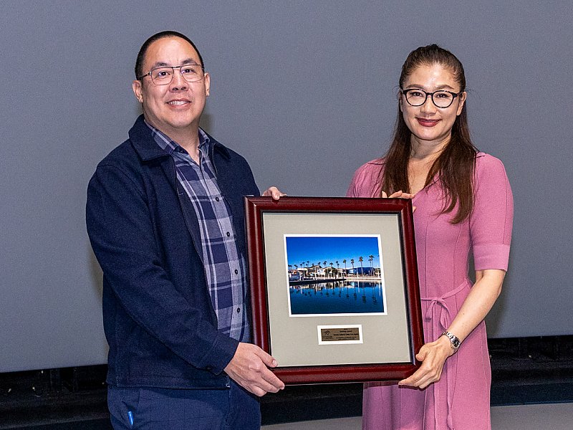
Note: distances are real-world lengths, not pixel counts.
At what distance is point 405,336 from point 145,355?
60 centimetres

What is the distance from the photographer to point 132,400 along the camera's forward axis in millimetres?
1669

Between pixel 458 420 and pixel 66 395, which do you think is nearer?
pixel 458 420

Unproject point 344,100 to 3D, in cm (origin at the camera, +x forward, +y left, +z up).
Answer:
(379, -28, 56)

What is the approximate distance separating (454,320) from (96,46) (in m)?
2.30

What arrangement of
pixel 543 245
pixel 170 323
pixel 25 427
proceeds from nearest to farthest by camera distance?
pixel 170 323, pixel 25 427, pixel 543 245

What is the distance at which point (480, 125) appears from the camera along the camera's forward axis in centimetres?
398

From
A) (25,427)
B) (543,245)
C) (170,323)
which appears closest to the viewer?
(170,323)

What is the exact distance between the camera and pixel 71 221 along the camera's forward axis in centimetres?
341

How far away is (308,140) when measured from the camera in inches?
148

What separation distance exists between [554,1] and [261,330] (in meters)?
3.11

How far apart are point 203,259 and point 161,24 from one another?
7.03ft

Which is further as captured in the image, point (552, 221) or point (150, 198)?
point (552, 221)

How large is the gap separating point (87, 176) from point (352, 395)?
161cm

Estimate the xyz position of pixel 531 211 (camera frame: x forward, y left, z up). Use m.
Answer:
(4.01, -1.28, 0.02)

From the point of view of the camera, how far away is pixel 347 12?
3808 millimetres

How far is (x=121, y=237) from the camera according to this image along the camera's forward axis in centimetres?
164

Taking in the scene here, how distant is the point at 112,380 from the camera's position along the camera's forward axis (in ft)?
5.61

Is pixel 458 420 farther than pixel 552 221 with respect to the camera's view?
No

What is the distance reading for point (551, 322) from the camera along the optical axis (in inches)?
160

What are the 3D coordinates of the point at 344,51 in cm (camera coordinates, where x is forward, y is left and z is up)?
(380, -28, 81)

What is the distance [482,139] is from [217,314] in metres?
2.63

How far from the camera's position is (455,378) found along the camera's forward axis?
71.8 inches
